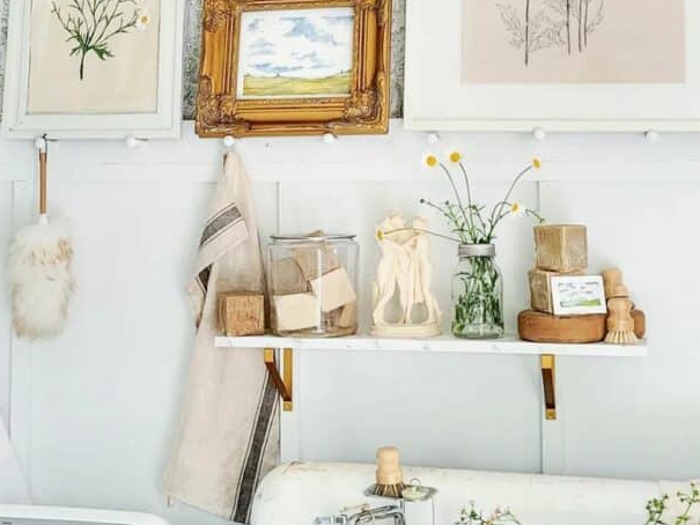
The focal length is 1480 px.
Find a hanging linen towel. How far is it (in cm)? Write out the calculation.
Position in the image: (223, 376)
Opposite edges: (220, 515), (230, 156)
Span in the image = sqrt((230 - 220)^2 + (515 - 156)^2) = 359 px
Physical span: about 60.2 cm
Depth = focal length * physical span / span in the image = 1480 * 60.2 / 359 = 248.2 cm
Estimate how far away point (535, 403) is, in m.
2.430
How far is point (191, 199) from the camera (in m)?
2.531
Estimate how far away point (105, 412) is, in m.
2.567
